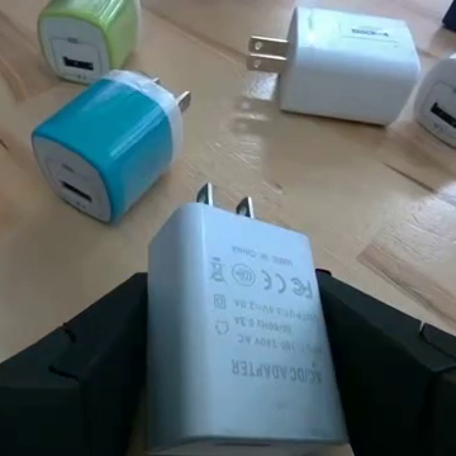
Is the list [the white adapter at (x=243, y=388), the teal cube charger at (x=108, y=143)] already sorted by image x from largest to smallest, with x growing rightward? yes
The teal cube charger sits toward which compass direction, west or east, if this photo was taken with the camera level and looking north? west
